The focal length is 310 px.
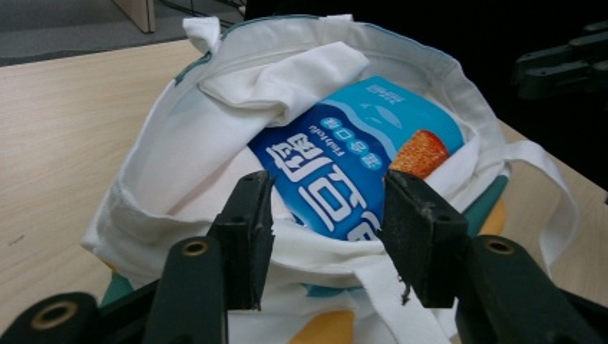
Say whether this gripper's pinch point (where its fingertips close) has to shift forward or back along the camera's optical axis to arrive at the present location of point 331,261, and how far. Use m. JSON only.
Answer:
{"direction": "forward", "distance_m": 0.034}

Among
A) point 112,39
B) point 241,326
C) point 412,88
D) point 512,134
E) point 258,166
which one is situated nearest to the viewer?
point 241,326

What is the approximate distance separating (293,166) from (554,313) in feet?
0.590

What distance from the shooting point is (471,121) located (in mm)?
291

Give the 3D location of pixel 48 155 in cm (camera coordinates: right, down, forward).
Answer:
(-21.8, -1.4, 26.3)

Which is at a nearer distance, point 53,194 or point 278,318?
point 278,318

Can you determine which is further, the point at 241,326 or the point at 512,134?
the point at 512,134

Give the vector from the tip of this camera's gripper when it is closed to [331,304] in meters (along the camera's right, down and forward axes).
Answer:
(0.006, 0.066, 0.059)

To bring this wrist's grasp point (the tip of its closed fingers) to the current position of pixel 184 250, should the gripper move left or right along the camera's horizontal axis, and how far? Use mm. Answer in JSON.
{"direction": "left", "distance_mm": 36}

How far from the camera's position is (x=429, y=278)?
0.245 ft

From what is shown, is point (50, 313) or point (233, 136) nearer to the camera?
point (50, 313)

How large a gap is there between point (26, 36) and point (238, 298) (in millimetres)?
2001

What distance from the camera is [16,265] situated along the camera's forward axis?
0.669ft

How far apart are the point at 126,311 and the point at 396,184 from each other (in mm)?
76

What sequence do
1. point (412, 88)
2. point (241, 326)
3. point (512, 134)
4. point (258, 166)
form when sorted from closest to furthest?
point (241, 326) < point (258, 166) < point (412, 88) < point (512, 134)

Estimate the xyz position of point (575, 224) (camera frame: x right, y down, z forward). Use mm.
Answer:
(226, 43, 257)

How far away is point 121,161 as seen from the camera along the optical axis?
280mm

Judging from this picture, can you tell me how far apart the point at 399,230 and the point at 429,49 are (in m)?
0.270

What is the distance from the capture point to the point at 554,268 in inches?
12.92

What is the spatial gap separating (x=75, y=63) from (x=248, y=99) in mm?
257

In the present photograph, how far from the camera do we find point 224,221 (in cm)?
7.3

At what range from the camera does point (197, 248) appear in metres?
0.070

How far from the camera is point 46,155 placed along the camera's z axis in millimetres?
262

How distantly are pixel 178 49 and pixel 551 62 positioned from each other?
1.388ft

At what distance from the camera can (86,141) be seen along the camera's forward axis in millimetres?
283

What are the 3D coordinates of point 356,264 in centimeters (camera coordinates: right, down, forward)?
(2.5, 4.4, 14.7)

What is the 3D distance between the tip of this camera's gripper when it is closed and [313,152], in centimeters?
11.8
